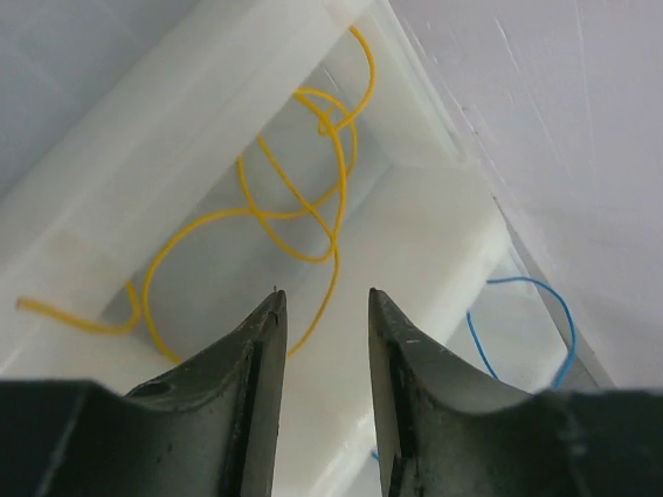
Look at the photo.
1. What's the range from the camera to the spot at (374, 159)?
Around 0.237 metres
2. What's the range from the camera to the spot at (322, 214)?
Around 0.226 metres
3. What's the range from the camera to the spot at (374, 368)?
Around 0.130 metres
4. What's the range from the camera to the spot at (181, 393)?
Around 0.071 metres
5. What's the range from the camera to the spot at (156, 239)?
Around 0.105 metres
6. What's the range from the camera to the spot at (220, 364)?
Around 0.088 metres
